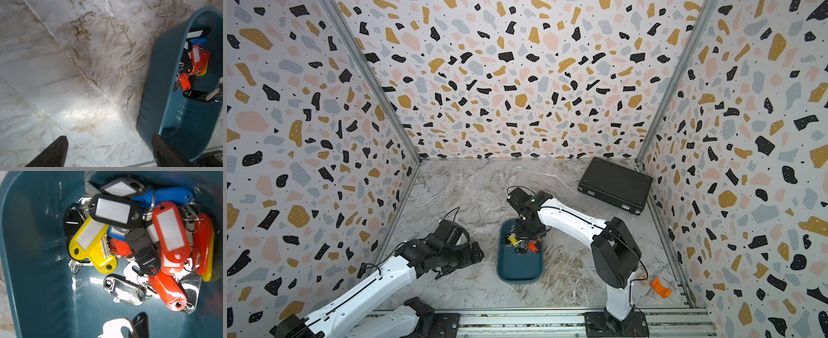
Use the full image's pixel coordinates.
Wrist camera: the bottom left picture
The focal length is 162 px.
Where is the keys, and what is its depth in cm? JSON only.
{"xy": [140, 239], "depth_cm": 14.4}
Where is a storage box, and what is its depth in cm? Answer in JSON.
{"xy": [27, 269], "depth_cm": 13.2}
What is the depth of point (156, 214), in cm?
13.2
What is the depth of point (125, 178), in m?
0.112
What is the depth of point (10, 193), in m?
0.100
